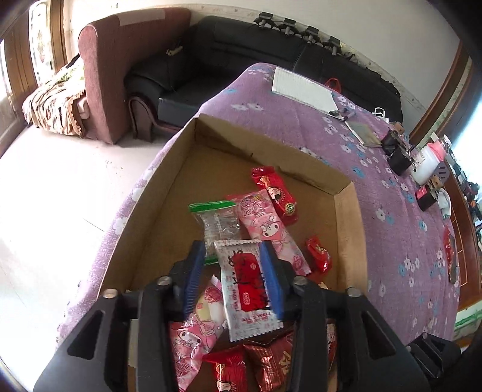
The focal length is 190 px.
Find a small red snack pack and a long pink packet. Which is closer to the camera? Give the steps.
Small red snack pack: pixel (267, 178), depth ≈ 18.5 cm
Long pink packet: pixel (255, 210), depth ≈ 16.1 cm
Depths: 16.1 < 18.5
Closer to the camera: long pink packet
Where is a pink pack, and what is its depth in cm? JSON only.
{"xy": [195, 338], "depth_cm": 9.6}
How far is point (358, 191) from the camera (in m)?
0.243
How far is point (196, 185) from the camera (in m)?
0.179
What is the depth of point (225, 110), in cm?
26.3
